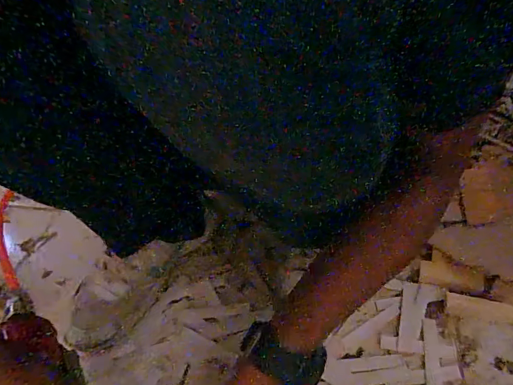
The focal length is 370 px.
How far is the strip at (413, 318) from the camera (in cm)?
44.1
